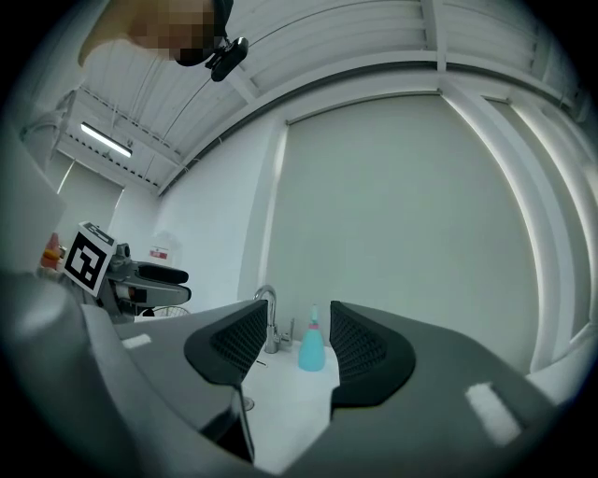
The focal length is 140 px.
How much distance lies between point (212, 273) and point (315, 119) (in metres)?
1.495

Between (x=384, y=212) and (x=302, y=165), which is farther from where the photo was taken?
(x=302, y=165)

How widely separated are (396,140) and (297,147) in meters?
0.728

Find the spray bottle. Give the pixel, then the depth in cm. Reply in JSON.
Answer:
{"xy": [311, 348], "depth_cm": 35.5}

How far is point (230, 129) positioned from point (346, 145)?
155.9 centimetres

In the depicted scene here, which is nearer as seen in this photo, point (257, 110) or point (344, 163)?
point (344, 163)

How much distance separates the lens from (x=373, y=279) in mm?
553

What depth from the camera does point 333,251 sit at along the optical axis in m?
0.668

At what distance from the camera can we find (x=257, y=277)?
2.499 feet

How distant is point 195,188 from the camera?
1403 mm

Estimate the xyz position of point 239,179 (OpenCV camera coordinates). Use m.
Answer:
(-0.439, -0.415, 0.944)

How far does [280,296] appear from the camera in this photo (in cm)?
71.0

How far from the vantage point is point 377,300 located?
20.39 inches

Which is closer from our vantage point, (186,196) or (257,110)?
(257,110)

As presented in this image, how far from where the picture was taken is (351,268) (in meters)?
0.607

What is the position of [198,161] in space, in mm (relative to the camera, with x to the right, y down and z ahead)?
(-1617, -1192, 1814)

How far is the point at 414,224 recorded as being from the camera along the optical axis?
53.7 cm

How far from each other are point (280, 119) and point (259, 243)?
122.5 cm
